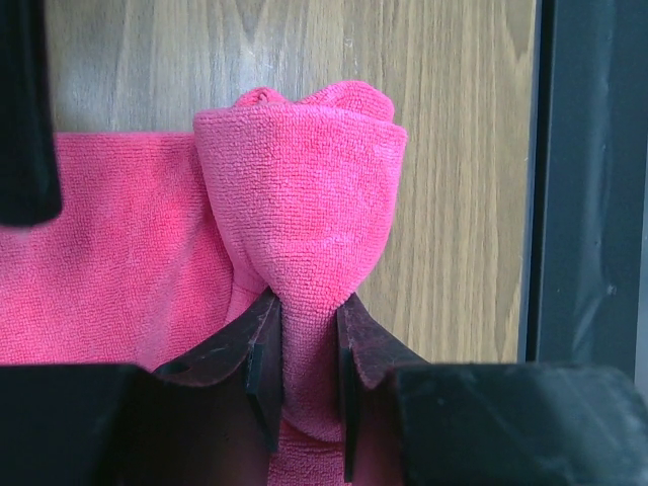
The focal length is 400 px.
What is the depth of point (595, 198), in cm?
28.5
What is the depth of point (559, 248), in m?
0.268
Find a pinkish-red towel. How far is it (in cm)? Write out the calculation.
Pixel: (178, 225)
Opposite edges: (32, 230), (354, 290)
Apparent span = √((354 − 32)² + (290 − 230)²) = 328 px
Actual span ≈ 10.4 cm
Distance from the camera = focal length × actual span ÷ apparent span = 400 × 10.4 ÷ 328 = 12.7 cm
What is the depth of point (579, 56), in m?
0.270
